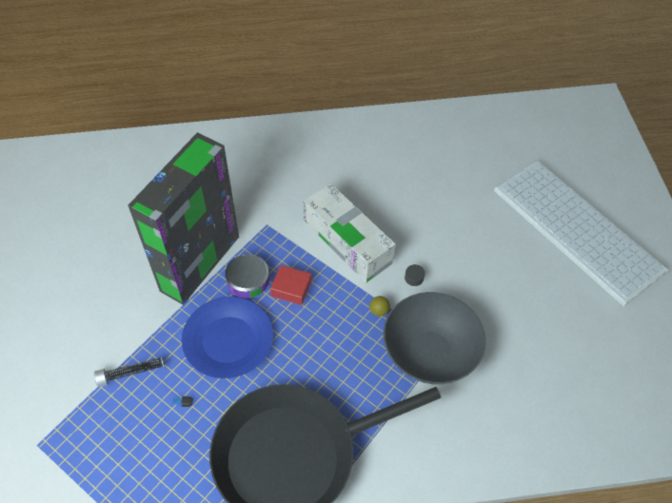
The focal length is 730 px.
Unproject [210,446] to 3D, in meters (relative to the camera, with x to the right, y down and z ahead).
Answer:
(-0.209, 0.326, 1.205)

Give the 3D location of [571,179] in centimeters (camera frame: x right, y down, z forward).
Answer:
(51.4, -15.8, 159.6)

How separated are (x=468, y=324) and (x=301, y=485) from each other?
0.423 m

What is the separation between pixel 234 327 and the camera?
4.511 feet

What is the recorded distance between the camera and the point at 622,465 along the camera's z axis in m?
1.249

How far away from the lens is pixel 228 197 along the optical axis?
1367 millimetres

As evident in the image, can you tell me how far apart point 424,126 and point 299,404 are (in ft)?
2.402

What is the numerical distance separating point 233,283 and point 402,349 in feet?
1.130

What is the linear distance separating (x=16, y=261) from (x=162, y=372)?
0.402 metres

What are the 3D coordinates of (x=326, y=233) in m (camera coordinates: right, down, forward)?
(-0.018, -0.036, 1.457)

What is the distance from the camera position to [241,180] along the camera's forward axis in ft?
5.177

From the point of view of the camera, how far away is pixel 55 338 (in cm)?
135.9

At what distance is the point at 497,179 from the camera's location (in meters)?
1.592

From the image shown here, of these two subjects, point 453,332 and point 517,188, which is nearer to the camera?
point 453,332

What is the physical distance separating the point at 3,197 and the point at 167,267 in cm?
49.6

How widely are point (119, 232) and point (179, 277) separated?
9.59 inches

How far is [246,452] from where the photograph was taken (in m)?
1.243

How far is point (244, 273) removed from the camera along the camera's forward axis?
1406mm

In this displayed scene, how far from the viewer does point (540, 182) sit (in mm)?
1569
